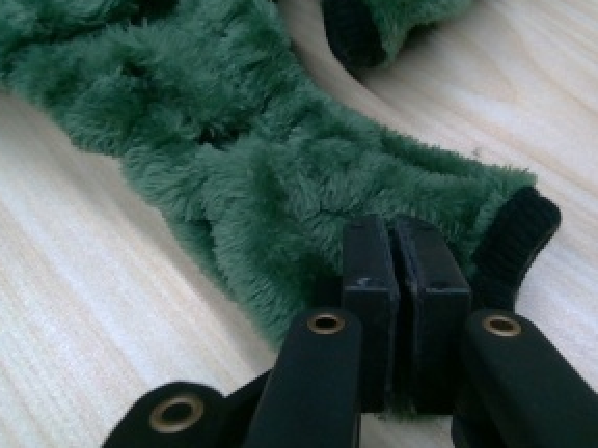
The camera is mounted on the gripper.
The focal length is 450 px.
### quick q: the dark cuff near (513, 239) farther from cam than the surface at (225, 52)? (Y/N)
N

### How far away does the garment near (214, 133) sit from the point where this was shot? Answer in a sentence.
It's roughly 0.111 m from the lens.

### Need depth of the surface at (551, 272) from the camera. Answer in a sentence.
The surface at (551, 272) sits about 0.113 m away.

### Which is closest to the camera between the surface at (36, 90) and the surface at (368, 274)? Answer in a sentence.
I'd say the surface at (368, 274).

### How far is the surface at (536, 104) from me, looking through this camera? Answer in a sentence.
I'd estimate 0.134 m.

